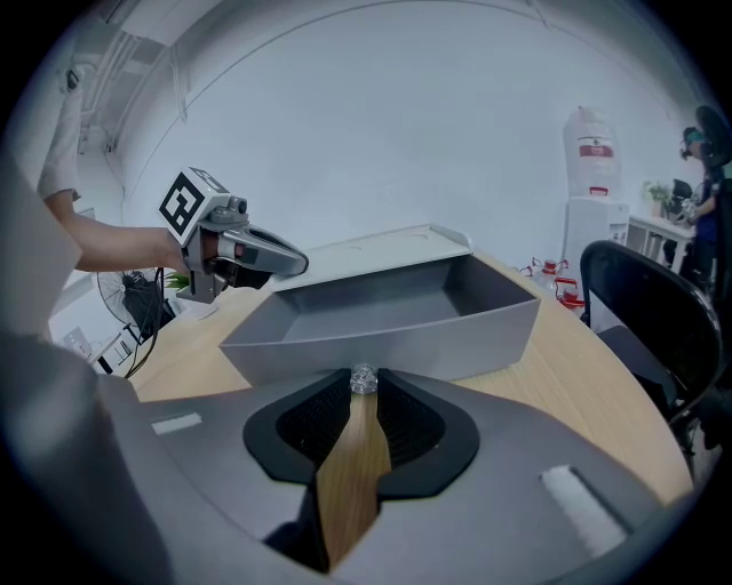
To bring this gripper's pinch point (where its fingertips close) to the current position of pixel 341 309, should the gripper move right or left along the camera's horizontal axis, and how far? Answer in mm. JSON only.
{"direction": "left", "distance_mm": 28}

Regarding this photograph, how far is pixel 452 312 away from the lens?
0.180m

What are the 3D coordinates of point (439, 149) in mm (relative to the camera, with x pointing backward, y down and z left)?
(-628, -634, -333)

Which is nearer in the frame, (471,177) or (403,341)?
(403,341)

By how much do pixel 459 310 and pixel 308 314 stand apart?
0.198 metres

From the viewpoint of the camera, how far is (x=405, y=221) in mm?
801

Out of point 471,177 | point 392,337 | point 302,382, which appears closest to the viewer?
point 302,382

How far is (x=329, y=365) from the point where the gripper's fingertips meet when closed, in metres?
0.022

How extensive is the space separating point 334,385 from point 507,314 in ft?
0.389

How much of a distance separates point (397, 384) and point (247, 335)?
156 mm

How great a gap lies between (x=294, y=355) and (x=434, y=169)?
0.894 meters

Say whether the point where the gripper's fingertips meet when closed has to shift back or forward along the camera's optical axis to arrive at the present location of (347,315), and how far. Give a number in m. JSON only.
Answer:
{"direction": "forward", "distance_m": 0.113}

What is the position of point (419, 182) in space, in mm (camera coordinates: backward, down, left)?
(-711, -491, -244)

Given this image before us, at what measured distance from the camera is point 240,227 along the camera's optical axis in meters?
0.180

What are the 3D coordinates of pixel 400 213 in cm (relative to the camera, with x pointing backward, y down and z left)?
(-78.7, -36.1, -16.5)

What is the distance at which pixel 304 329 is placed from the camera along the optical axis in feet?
0.693

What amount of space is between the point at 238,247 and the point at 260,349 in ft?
0.394

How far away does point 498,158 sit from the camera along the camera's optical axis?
590 mm

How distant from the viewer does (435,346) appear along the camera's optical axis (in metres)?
0.107

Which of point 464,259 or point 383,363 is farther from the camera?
point 464,259

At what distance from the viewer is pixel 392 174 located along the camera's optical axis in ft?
2.335

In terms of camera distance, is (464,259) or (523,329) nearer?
(523,329)

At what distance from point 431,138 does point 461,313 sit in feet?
2.795

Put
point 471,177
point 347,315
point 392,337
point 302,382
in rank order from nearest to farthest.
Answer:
point 302,382
point 392,337
point 347,315
point 471,177

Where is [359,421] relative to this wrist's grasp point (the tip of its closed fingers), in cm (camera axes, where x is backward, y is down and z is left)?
(-0.4, 4.7, -0.2)

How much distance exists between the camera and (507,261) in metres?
0.797

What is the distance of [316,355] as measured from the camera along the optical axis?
0.115 meters
